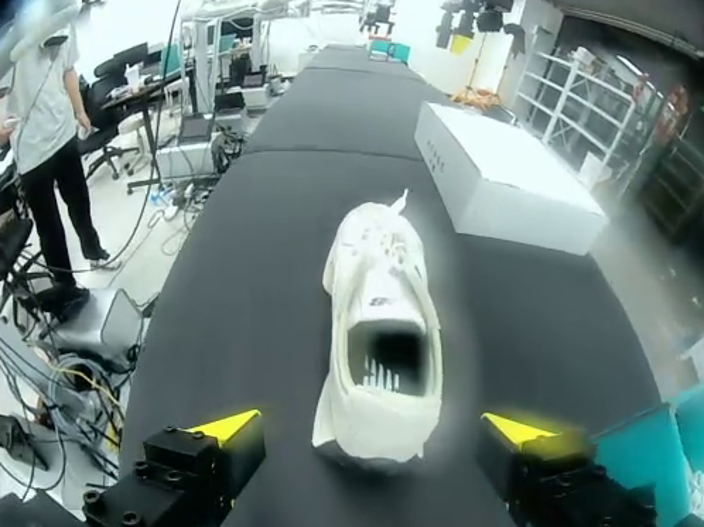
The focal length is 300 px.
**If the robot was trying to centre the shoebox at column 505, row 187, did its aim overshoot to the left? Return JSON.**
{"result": "yes"}

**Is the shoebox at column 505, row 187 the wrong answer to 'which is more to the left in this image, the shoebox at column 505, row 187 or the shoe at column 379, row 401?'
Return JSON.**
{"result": "yes"}

